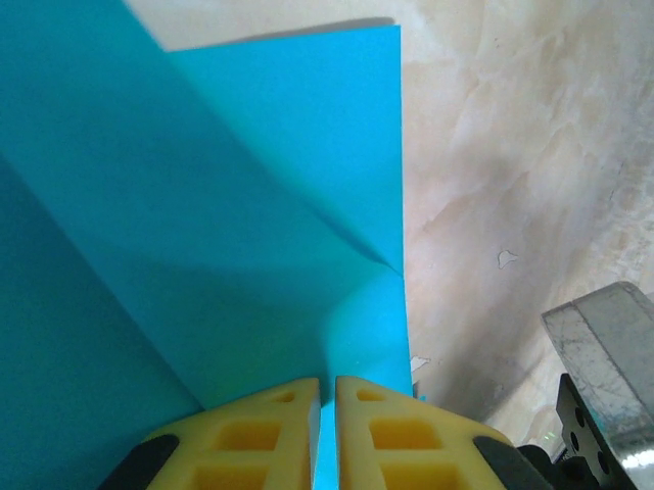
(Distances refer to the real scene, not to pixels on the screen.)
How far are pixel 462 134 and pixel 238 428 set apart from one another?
0.280 ft

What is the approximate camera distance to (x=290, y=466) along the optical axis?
56 millimetres

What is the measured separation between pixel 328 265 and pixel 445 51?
0.178 feet

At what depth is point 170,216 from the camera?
62mm

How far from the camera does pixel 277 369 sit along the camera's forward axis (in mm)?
88

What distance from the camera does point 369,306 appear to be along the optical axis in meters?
0.10

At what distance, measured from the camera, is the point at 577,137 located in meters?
0.15

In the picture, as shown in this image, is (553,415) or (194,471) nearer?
(194,471)

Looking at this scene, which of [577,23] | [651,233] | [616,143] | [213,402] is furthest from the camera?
[651,233]

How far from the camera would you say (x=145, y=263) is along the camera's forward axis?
0.06 m

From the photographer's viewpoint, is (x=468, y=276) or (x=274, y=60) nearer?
(x=274, y=60)

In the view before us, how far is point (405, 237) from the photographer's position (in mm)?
99

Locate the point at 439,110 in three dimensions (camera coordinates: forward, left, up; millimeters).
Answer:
(94, -28, 32)

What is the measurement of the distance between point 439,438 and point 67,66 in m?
0.07

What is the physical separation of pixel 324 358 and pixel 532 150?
97mm

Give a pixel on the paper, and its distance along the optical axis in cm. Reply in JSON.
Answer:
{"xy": [275, 203], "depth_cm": 7.4}

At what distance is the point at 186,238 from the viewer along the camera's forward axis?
0.07 m

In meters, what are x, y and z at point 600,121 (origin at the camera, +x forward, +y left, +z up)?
(0.166, -0.117, 0.053)
